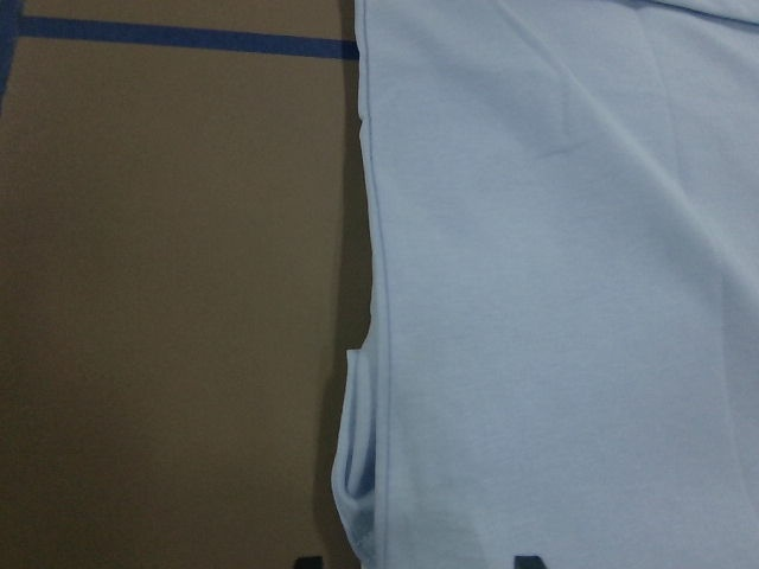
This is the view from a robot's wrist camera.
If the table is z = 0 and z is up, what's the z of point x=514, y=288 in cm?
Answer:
About 0 centimeters.
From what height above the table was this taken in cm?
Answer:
About 20 centimeters.
